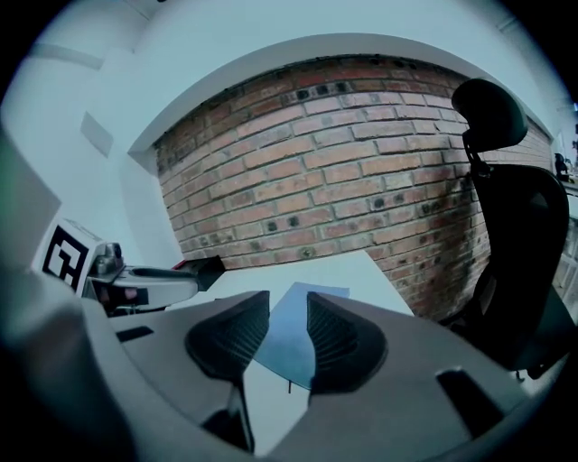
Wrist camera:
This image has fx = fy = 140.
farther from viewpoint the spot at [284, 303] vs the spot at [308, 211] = spot at [308, 211]
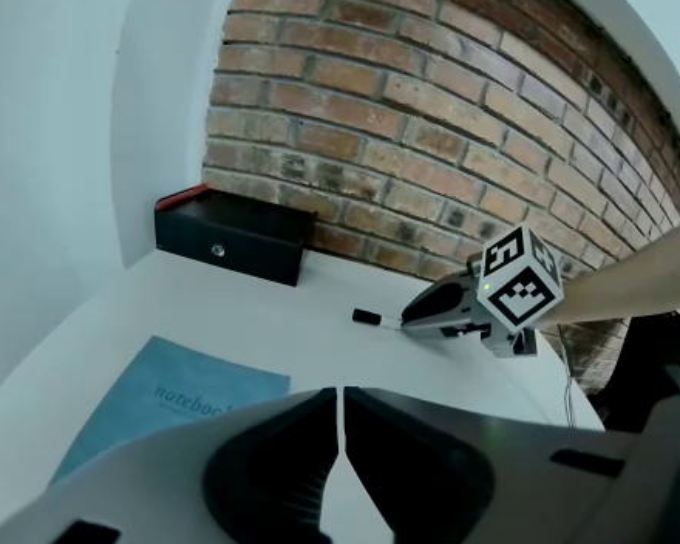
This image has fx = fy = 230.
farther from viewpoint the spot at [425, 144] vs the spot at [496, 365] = spot at [425, 144]
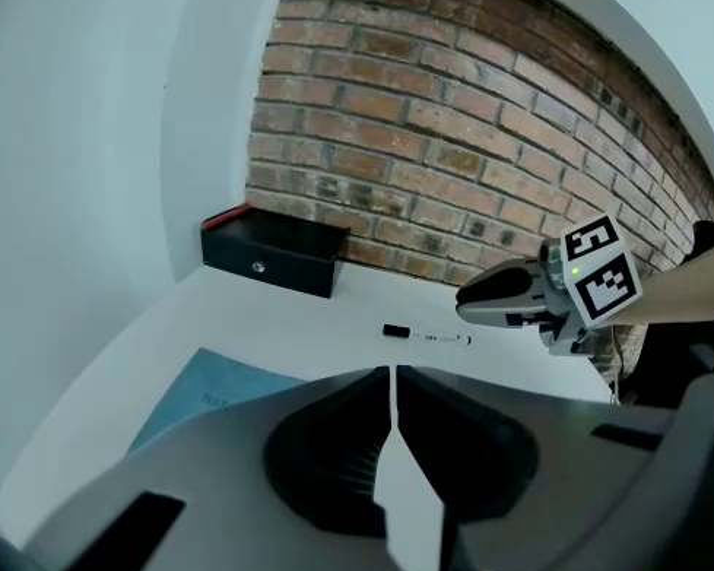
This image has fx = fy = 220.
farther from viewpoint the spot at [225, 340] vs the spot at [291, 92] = spot at [291, 92]
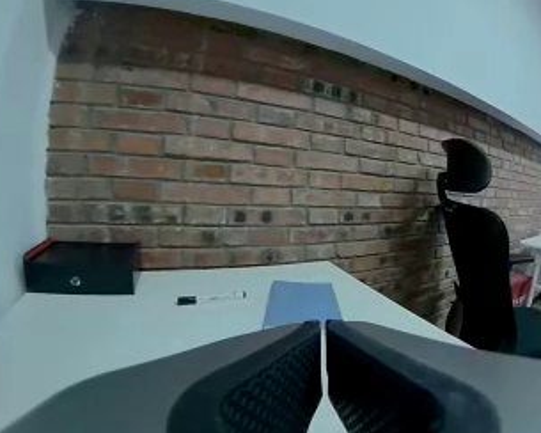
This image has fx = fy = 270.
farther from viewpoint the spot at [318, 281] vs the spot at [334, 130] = spot at [334, 130]
